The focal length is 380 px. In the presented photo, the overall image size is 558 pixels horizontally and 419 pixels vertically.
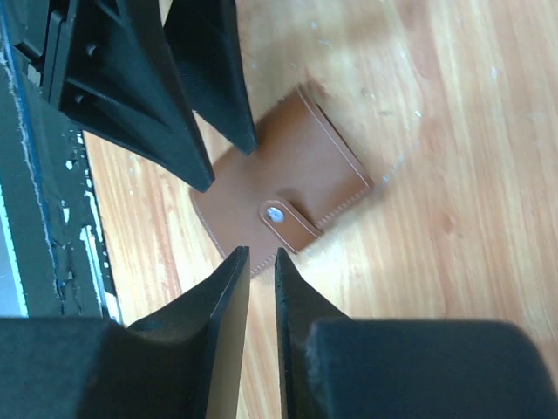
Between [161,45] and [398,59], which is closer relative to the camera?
[161,45]

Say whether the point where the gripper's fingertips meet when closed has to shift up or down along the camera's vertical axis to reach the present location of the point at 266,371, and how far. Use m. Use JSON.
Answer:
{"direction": "down", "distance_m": 0.095}

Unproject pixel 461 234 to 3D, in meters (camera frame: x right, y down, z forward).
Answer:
(0.100, 0.014, 0.206)

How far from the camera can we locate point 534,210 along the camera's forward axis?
0.191 metres

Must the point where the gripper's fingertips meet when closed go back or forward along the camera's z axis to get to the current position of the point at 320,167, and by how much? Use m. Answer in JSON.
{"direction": "forward", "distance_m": 0.063}

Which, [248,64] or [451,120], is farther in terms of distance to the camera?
[248,64]

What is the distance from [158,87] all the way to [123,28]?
2.6 cm

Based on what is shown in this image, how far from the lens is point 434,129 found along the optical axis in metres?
0.206

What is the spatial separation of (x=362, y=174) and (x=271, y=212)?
5.7 centimetres

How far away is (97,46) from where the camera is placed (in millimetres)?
161

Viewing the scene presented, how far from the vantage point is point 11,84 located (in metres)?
0.340

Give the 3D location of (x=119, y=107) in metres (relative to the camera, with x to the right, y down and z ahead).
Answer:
(-0.077, -0.049, 0.179)

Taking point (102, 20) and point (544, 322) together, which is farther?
point (544, 322)

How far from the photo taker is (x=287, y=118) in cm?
21.8

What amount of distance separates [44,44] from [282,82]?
0.433 ft

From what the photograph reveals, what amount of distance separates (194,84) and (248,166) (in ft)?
0.185

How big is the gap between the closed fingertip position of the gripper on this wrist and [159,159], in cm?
8.2

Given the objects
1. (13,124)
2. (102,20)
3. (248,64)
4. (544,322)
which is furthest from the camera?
(13,124)

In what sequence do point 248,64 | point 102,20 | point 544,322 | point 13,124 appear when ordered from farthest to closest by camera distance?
1. point 13,124
2. point 248,64
3. point 544,322
4. point 102,20

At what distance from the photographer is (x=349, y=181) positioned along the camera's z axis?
20.8 cm

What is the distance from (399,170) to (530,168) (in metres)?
0.064

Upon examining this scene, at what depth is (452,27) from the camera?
0.650 ft

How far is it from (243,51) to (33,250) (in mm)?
272

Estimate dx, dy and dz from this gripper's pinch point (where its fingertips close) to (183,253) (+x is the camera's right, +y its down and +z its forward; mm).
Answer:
(-64, 15, 134)

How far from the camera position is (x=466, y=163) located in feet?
0.662

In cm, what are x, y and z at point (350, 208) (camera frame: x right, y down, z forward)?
(4.1, -0.1, 21.3)

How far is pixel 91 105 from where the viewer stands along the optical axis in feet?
0.594
